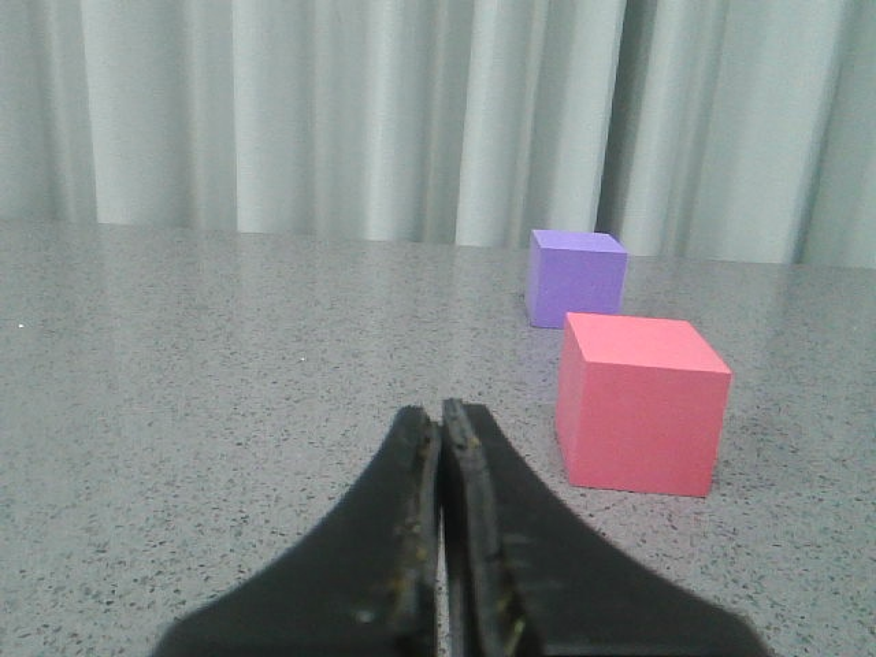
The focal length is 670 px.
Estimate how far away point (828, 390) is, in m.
0.41
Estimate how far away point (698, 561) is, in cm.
25.8
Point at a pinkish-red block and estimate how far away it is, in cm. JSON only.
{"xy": [638, 403], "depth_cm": 28.5}
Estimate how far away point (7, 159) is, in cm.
70.3
